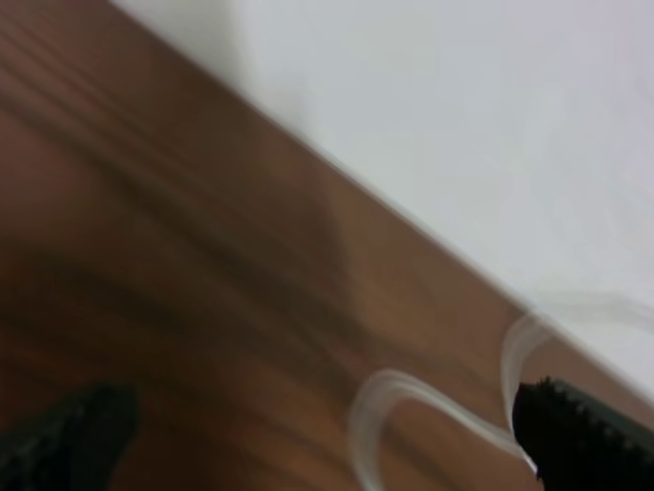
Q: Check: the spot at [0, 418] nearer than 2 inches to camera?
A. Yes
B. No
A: B
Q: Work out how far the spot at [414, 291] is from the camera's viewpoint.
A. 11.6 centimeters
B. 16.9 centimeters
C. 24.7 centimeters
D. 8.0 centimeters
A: C
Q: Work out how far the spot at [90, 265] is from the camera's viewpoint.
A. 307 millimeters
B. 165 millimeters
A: B
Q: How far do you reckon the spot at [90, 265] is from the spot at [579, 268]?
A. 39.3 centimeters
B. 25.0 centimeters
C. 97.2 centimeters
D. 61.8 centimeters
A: B
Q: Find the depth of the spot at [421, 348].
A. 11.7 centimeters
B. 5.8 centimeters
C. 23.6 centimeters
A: C
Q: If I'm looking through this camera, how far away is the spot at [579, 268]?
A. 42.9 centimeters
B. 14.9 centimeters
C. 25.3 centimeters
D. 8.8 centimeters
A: C
